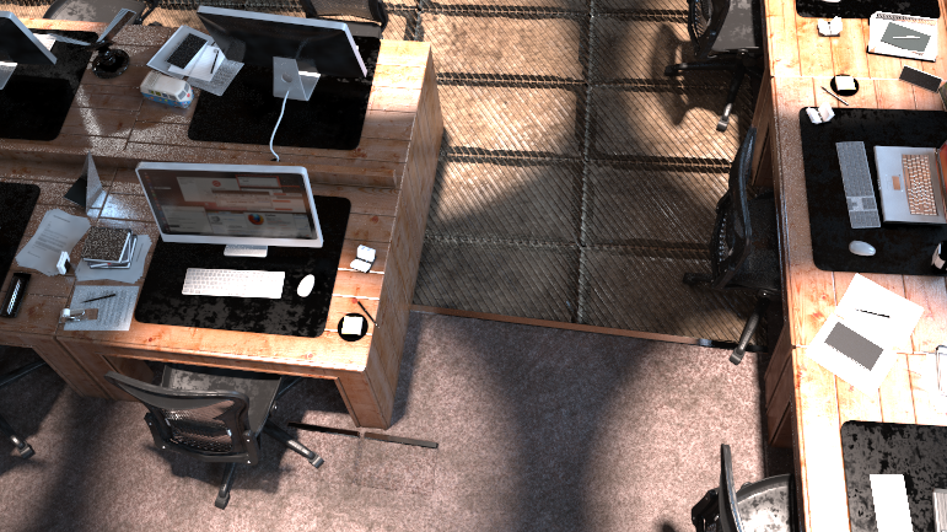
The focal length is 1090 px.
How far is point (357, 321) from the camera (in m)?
4.579
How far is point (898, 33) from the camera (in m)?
5.200
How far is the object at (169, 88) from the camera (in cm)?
535.9
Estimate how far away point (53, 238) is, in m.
4.953
